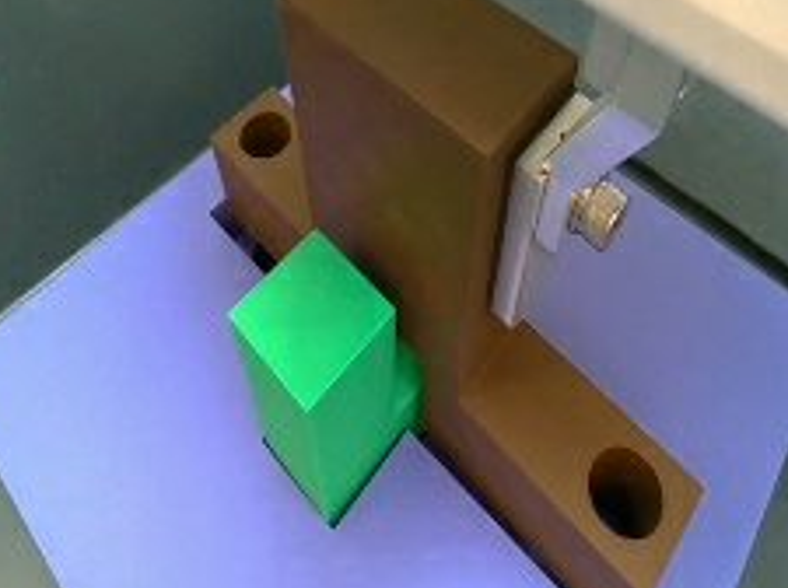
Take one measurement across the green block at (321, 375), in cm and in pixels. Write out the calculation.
True span ≈ 6.0 cm
Edges: (244, 298), (390, 444)
Apparent span = √((390 − 244)² + (444 − 298)²) = 206 px
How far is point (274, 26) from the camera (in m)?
0.331
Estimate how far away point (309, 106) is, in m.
0.137
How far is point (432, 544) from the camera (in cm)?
16.5
